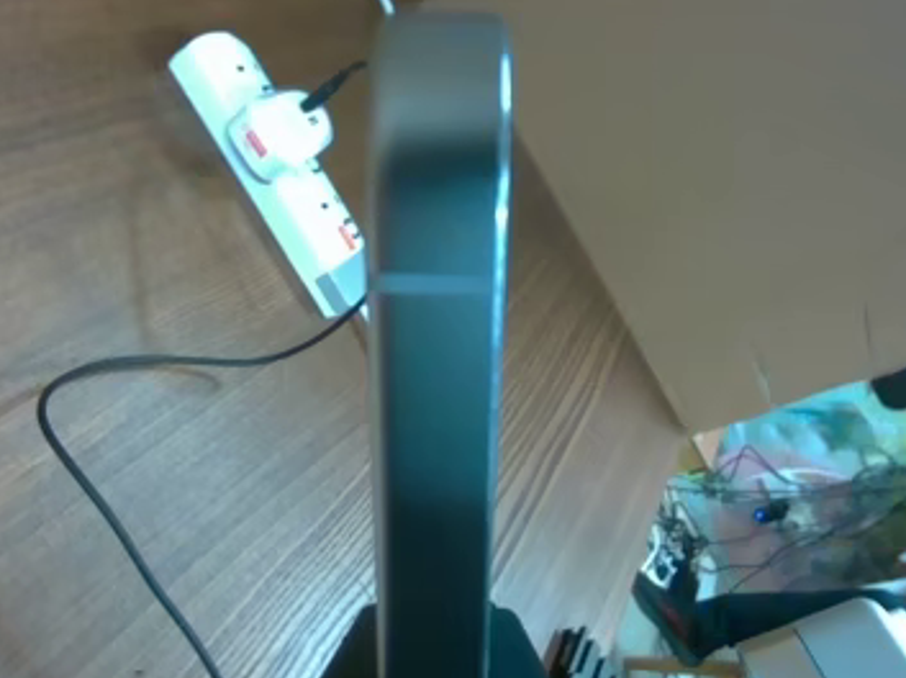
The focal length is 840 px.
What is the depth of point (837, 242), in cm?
81.5
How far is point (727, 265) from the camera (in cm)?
87.4
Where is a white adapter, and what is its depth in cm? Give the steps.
Location: (239, 104)
Endpoints: (246, 189), (329, 138)
Span in pixels = √((329 - 246)² + (189 - 138)²) = 97 px
Actual span ≈ 6.6 cm
Distance from the camera = focal length × actual span / span in pixels = 840 × 6.6 / 97 = 57.2 cm
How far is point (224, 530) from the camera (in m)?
0.463
